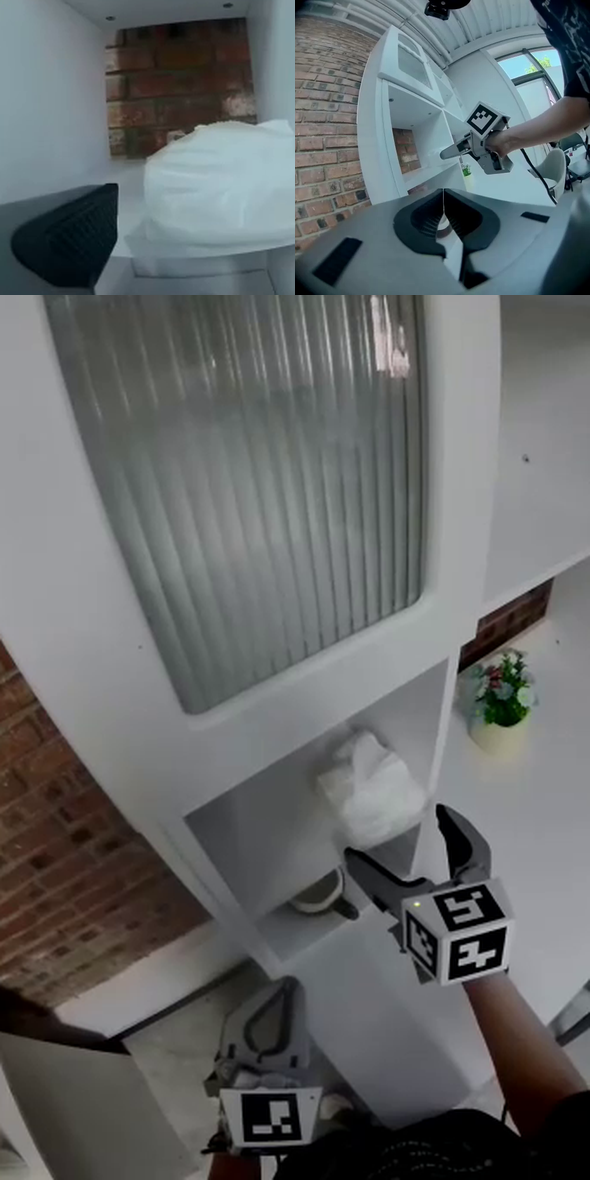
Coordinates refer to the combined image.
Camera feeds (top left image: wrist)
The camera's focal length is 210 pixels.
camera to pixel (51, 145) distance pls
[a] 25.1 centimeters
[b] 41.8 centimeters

[a] 25.1 centimeters

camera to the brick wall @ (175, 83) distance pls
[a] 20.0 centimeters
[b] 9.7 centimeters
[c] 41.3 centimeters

[c] 41.3 centimeters

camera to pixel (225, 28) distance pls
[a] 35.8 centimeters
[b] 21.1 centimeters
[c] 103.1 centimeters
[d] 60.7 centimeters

[a] 35.8 centimeters

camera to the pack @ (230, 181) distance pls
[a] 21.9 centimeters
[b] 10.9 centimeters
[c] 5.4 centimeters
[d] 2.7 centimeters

[b] 10.9 centimeters

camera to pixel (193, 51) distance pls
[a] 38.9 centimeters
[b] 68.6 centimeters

[a] 38.9 centimeters

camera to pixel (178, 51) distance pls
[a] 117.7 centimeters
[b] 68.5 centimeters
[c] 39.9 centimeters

[c] 39.9 centimeters

